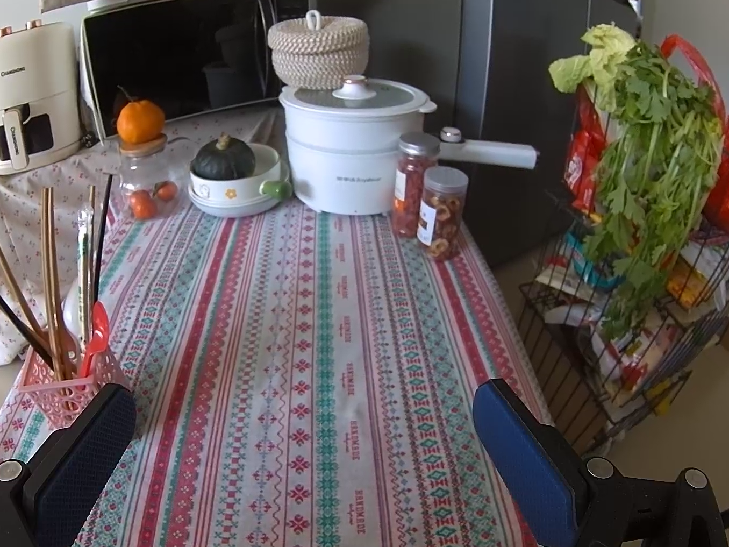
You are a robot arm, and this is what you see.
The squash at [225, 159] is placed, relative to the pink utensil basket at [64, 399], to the right in this shot.
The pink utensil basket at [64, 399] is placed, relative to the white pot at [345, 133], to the left in this shot.
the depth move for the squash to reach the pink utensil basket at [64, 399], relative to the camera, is closer
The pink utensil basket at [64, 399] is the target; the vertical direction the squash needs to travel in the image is down.
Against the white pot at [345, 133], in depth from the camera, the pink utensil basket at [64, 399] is closer.
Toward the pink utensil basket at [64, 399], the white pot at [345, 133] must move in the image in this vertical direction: down.
